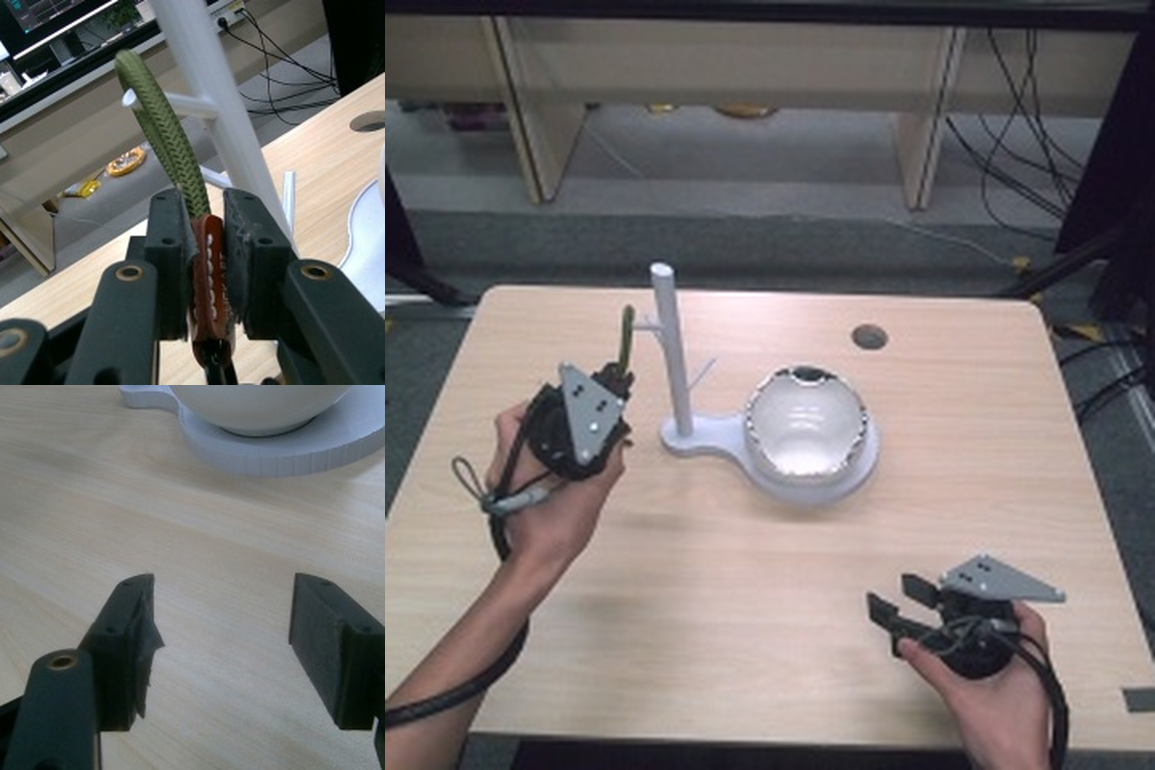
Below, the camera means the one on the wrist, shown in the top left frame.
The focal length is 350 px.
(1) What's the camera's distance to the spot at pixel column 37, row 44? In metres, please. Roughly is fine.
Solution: 1.7 m
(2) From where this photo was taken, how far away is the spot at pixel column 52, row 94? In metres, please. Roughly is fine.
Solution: 1.2 m
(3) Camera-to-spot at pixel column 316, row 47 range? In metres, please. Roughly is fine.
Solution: 1.9 m
